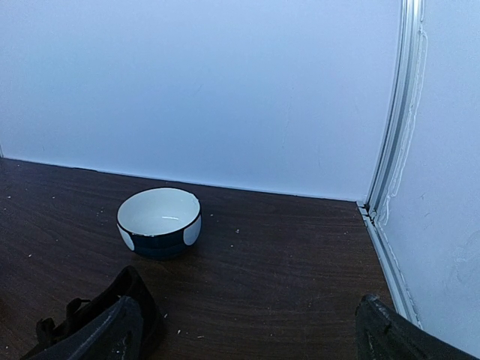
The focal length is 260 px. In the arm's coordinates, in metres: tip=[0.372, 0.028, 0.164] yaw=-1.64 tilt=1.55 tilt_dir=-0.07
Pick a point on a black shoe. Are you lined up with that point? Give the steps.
Black shoe: at (129, 284)
Where the gripper would land if lowered vertically: below the picture
Offset right in the picture: about -0.102 m
Offset up in the picture: about 0.081 m
Picture right, in the arm's axes = (cos(yaw), sin(yaw)) = (cos(-1.64), sin(-1.64)) = (-0.069, -0.998)
Picture up, in the arm's axes = (-sin(yaw), cos(yaw)) = (0.998, -0.069)
Move = offset right * picture right + offset up * picture up = -0.102 * (-0.069, -0.998) + 0.081 * (0.998, -0.069) = (0.088, 0.096) m
New position = tip + move = (0.372, 0.028) + (0.088, 0.096) = (0.460, 0.124) m
Distance to move = sqrt(0.088^2 + 0.096^2) = 0.130 m
Lined up (within 0.02 m)? 0.130 >= 0.02, so no
